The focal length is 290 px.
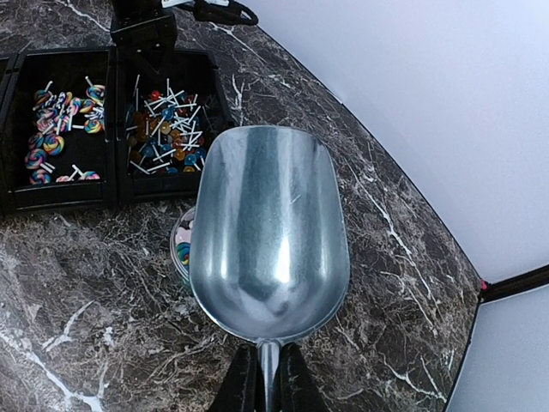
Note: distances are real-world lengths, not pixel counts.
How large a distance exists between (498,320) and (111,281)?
716 mm

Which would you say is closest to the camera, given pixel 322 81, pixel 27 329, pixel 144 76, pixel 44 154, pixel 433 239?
pixel 27 329

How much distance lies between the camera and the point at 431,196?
0.532m

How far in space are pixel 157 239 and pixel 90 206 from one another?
0.081m

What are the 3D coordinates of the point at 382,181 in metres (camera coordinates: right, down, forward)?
(0.203, -0.044, 0.489)

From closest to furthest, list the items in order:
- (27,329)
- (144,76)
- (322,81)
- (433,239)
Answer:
(27,329)
(144,76)
(433,239)
(322,81)

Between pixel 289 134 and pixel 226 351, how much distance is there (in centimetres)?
23.3

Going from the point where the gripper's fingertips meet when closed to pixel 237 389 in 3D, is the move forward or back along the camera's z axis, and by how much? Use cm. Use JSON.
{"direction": "back", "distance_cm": 2.8}

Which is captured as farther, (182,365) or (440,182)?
(440,182)

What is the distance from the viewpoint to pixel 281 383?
0.071 m

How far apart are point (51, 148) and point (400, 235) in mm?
511

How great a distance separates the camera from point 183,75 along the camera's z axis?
34.0cm

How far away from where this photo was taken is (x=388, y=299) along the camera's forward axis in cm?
38.7

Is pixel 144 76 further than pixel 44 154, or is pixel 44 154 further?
pixel 144 76

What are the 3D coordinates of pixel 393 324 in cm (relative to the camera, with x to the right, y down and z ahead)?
(18.2, 16.8, 37.3)

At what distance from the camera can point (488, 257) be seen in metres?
0.523

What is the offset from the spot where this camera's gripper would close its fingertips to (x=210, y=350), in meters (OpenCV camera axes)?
(-0.056, 0.092, 0.173)

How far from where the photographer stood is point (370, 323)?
35.8 centimetres

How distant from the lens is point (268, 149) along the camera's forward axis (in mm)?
131

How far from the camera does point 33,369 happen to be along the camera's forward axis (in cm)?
18.2

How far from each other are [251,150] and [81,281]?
0.743ft

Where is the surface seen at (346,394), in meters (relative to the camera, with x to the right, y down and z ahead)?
(0.097, 0.229, 0.300)

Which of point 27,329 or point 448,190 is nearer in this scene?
point 27,329

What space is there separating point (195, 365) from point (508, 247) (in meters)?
0.633

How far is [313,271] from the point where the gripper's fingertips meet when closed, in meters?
0.035

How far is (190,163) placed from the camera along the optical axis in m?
0.327

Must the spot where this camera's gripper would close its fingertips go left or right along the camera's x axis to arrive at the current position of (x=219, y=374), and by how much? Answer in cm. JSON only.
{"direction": "left", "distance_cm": 4.8}
